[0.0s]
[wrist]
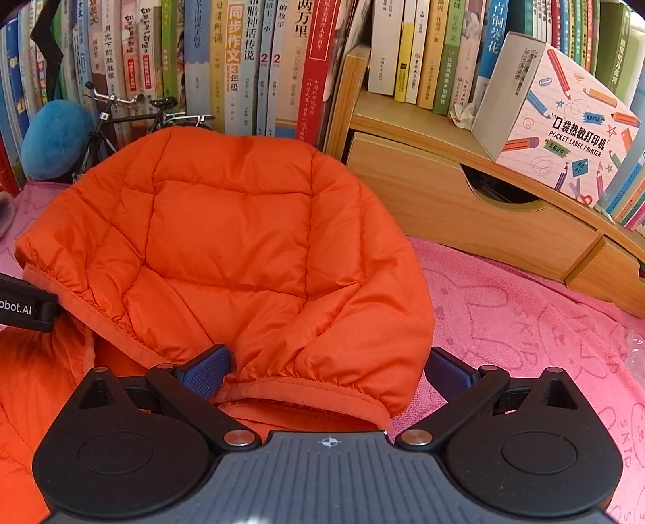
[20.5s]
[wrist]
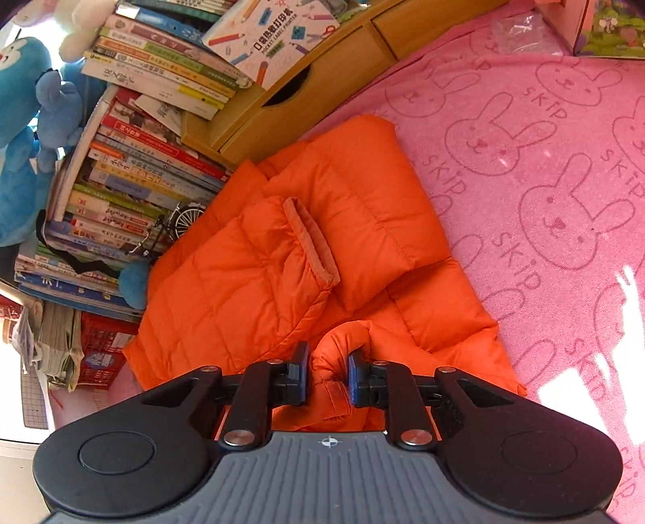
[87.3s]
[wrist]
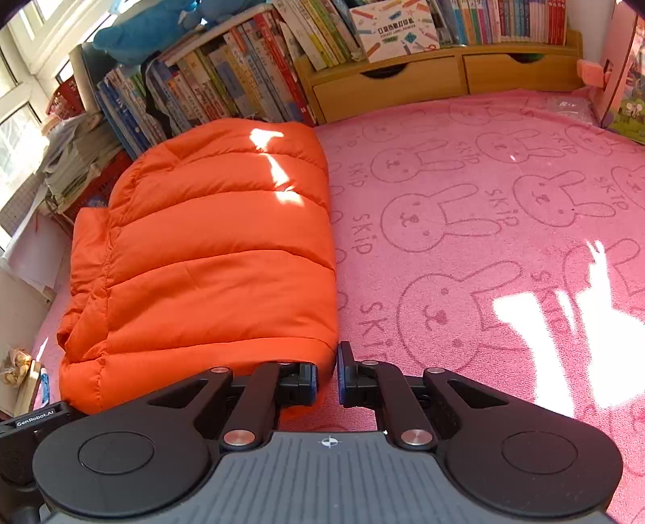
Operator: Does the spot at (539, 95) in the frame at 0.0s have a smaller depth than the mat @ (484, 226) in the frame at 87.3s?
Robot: Yes.
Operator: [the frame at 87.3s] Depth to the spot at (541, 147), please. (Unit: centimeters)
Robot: 26.2
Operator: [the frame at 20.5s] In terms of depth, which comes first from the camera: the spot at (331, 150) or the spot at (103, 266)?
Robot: spot at (331, 150)
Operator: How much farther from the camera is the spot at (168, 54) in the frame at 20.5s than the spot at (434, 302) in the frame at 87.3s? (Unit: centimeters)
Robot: 4.2
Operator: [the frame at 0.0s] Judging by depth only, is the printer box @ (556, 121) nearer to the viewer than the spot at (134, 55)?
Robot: Yes.
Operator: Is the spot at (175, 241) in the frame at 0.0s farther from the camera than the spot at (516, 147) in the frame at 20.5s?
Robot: No.
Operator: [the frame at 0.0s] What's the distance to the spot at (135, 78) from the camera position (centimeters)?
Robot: 17.1
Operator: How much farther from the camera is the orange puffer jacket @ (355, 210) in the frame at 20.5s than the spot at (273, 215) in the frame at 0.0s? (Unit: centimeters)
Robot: 6.1
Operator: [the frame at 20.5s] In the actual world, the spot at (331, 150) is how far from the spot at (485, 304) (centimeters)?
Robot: 17.7
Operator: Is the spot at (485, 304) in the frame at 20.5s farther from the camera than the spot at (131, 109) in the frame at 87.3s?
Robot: No.
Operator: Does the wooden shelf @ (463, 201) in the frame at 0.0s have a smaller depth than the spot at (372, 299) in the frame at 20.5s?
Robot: Yes.
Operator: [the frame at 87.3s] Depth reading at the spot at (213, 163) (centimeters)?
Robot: 21.0
